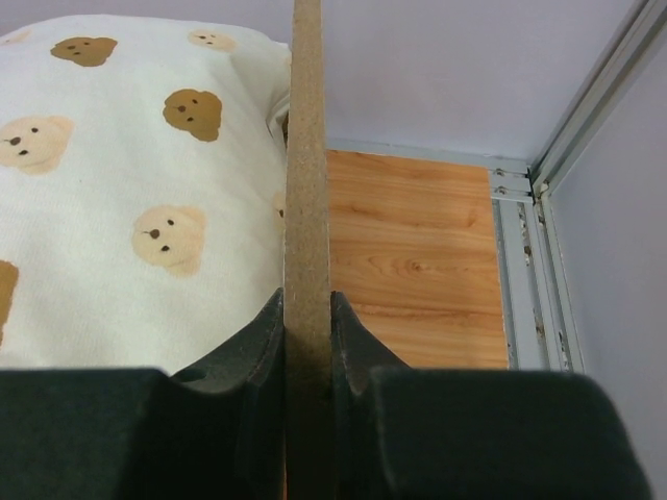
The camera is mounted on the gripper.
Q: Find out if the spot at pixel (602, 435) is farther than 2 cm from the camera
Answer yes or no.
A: Yes.
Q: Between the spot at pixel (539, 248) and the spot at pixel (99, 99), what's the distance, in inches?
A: 17.2 in.
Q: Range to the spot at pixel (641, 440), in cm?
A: 31.9 cm.
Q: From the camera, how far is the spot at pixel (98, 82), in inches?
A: 9.2 in.
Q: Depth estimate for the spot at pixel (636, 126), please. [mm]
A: 370 mm.
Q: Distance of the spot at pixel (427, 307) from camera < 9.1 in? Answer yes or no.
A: No.
